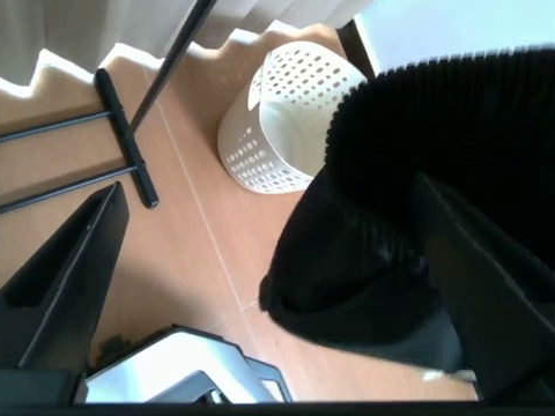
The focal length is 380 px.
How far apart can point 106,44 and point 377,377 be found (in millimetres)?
1270

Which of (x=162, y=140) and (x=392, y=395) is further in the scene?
(x=392, y=395)

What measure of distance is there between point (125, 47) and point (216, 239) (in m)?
0.59

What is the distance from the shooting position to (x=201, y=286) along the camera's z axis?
101.8 centimetres

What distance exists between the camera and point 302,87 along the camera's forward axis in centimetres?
115.8

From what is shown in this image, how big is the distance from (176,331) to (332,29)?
1.25 metres

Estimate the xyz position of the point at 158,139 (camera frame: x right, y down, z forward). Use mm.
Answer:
(-336, -196, 1042)

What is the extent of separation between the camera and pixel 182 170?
1.06 m

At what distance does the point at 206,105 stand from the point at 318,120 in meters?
0.36

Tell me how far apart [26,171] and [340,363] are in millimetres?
1052

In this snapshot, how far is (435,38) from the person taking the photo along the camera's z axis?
47.62 inches

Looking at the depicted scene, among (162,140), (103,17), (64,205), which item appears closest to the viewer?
(103,17)

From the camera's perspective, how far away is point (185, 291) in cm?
99.1

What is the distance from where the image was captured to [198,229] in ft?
3.43

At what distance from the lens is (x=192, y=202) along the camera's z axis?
3.461 ft

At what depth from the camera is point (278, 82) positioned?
1.13m

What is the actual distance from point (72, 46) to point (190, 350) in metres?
0.74

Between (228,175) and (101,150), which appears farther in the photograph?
(228,175)

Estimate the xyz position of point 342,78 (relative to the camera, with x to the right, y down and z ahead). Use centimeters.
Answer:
(18.3, -36.9, 108.5)

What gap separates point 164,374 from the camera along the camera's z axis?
69.7 centimetres

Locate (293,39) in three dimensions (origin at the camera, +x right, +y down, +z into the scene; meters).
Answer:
(0.055, -0.614, 1.378)

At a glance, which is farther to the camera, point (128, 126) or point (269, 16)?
point (269, 16)

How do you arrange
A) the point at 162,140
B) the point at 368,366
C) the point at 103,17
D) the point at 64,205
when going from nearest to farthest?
1. the point at 103,17
2. the point at 64,205
3. the point at 162,140
4. the point at 368,366
